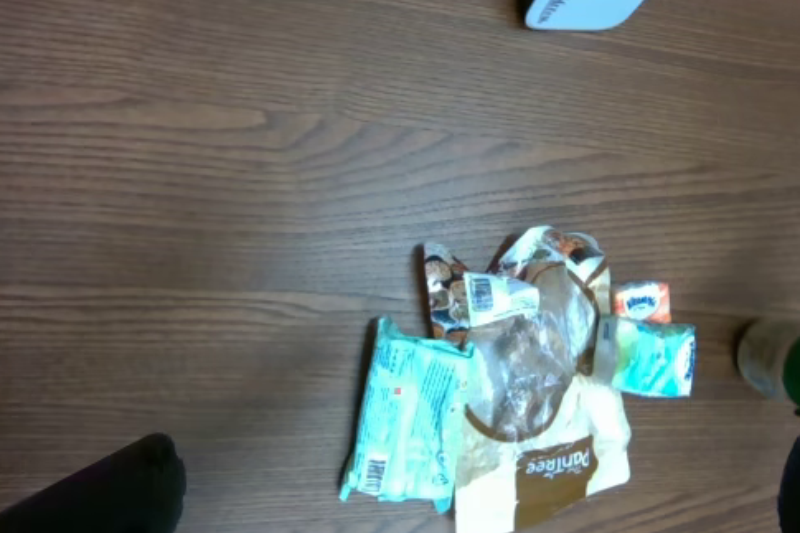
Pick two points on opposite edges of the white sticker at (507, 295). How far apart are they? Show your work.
Physical size ≈ 5.0 cm
Endpoints: (468, 299), (538, 292)
Size in the image = √((538 − 468)² + (299 − 292)²) = 70 px
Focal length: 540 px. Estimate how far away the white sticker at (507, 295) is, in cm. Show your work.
Depth = focal length × physical size / size in the image = 540 × 5.0 / 70 = 38.6 cm
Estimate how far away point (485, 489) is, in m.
0.376
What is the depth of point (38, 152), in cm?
32.4
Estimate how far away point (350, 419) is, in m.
0.375
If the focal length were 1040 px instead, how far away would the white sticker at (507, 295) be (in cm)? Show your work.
Depth = focal length × physical size / size in the image = 1040 × 5.0 / 70 = 74.3 cm
